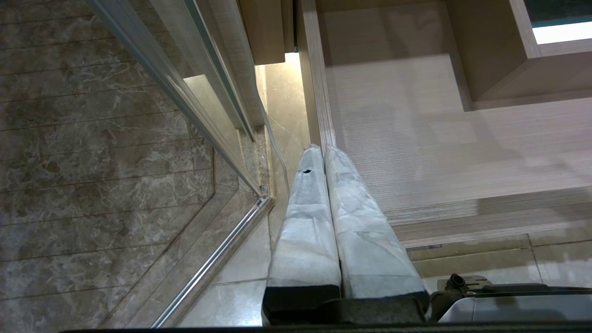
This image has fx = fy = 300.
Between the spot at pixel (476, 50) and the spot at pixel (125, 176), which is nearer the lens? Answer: spot at pixel (476, 50)
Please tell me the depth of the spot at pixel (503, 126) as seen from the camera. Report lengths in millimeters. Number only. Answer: 451
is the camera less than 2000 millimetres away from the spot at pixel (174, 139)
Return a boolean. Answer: true
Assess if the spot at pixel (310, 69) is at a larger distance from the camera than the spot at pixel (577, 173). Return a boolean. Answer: false
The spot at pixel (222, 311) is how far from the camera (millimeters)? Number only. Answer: 616
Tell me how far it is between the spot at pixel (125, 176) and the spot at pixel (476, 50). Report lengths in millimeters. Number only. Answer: 709
